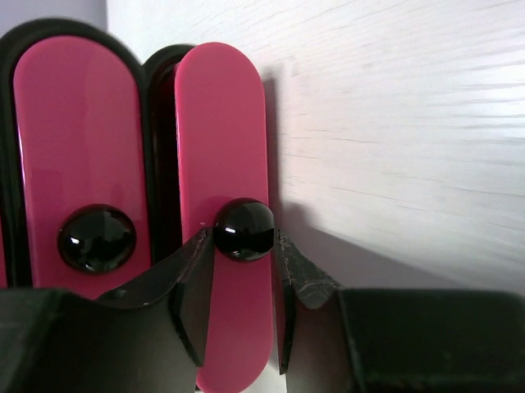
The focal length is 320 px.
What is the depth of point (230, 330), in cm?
15.6
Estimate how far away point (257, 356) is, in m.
0.165
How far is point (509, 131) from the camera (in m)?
0.095
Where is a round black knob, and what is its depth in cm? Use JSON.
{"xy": [97, 237], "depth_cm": 12.9}
